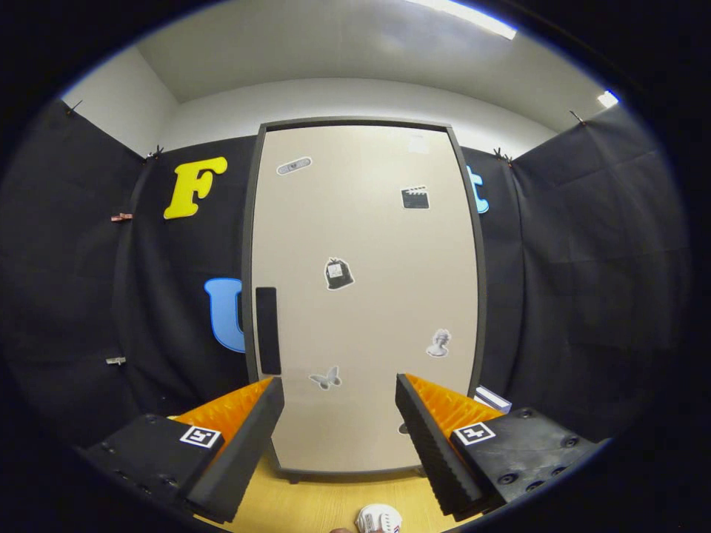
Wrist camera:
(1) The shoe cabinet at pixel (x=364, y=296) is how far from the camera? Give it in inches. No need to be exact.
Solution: 13 in
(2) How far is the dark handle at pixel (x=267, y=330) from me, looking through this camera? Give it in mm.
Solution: 310 mm
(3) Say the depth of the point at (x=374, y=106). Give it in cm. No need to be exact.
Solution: 104 cm
